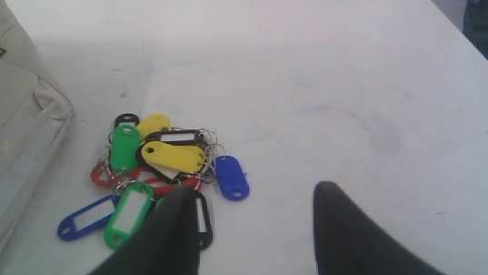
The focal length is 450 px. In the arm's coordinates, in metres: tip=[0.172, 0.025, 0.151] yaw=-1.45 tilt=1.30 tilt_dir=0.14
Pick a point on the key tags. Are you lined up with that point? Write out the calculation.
Key tags: pixel (152, 174)
Where the gripper would land if lowered vertically: below the picture
Offset right in the picture ≈ -0.077 m
Offset up in the picture ≈ 0.166 m
Picture right, in the arm's axes = (cos(yaw), sin(yaw)) = (cos(-1.45), sin(-1.45)) = (0.121, -0.993)
Picture up, in the arm's axes = (-sin(yaw), cos(yaw)) = (0.993, 0.121)
Move = offset right × picture right + offset up × picture up = -0.077 × (0.121, -0.993) + 0.166 × (0.993, 0.121) = (0.156, 0.097) m
Goal = tip + move = (0.172, 0.025) + (0.156, 0.097) = (0.328, 0.122) m
Length of the move = √(0.156² + 0.097²) = 0.184 m
Lined up (within 0.02 m)? 0.184 ≥ 0.02, so no
